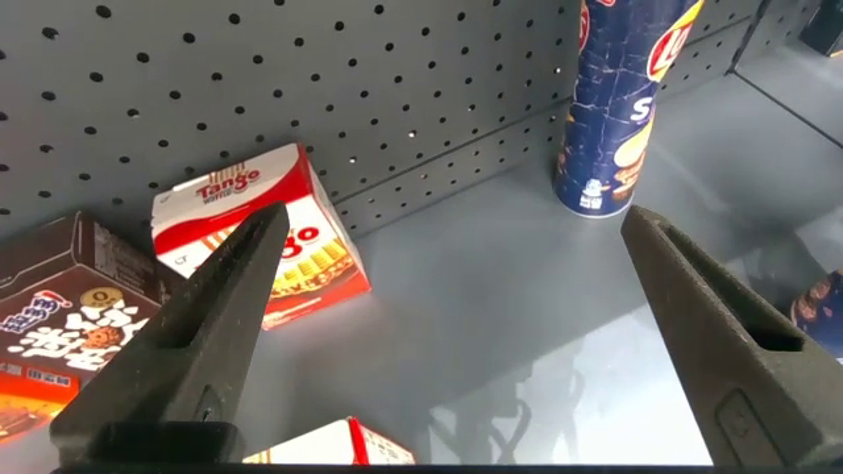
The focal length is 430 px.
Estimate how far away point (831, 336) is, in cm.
26.7
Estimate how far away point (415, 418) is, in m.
0.292
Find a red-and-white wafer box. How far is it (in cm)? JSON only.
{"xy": [203, 208], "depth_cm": 26.4}
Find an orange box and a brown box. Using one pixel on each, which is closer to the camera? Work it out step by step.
Orange box: at (40, 390), depth: about 31.3 cm
Brown box: at (86, 289), depth: about 25.7 cm
Comparison: 25.7 < 31.3
Answer: brown box
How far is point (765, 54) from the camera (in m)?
0.415
